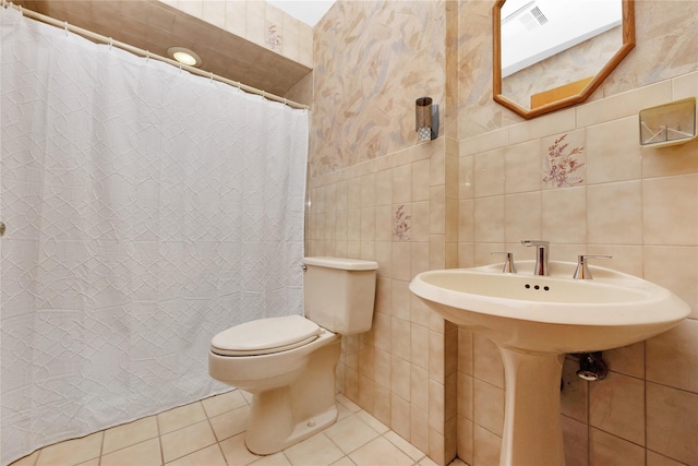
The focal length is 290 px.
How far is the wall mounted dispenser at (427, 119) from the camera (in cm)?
106.2
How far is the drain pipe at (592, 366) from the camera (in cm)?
74.4
